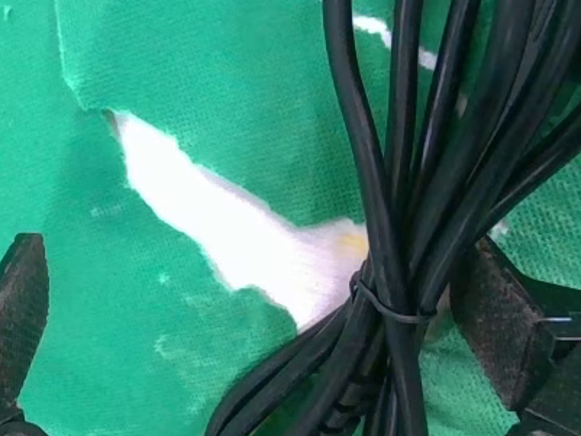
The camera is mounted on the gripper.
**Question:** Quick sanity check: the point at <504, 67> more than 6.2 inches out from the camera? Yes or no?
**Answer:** no

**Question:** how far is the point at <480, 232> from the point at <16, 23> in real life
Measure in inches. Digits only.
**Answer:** 5.2

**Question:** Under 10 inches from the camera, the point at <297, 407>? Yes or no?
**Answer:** yes

